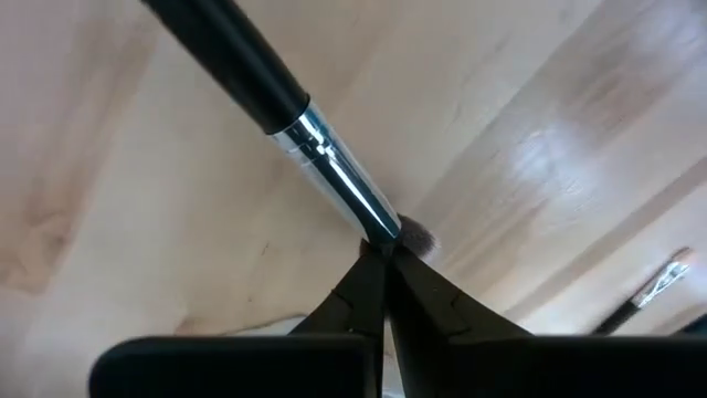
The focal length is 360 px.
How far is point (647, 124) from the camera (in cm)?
12.4
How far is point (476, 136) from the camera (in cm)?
11.3
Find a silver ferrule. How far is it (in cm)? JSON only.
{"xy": [310, 143], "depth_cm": 8.0}
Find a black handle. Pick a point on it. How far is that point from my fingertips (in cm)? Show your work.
Where the fingertips would meet: at (388, 265), depth ≈ 11.0 cm
Black handle: at (210, 23), depth ≈ 6.1 cm
Ahead = object depth − fingertip depth = 6.1 − 11.0 = -4.9 cm
Right of the fingertips ≈ -3.5 cm
Down from the fingertips ≈ -5.0 cm
Distance = √(ahead² + right² + down²) = √((-4.9)² + (-3.5)² + (-5.0)²) = 7.8 cm
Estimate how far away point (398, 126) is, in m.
0.10
